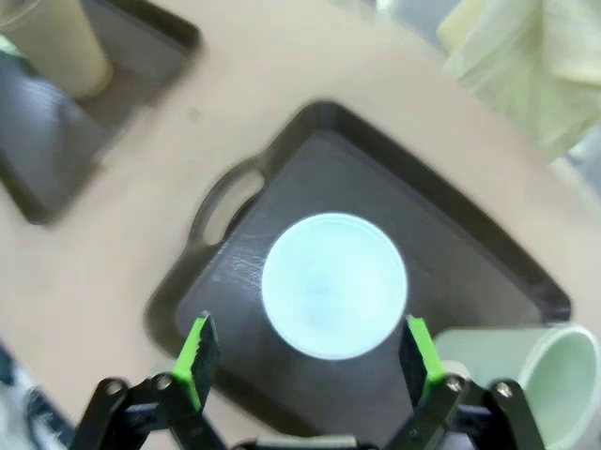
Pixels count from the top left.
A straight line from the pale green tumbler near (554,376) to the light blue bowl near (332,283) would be 198 mm long.
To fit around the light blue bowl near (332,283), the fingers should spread 116 mm.
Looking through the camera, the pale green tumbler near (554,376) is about 196 mm away.
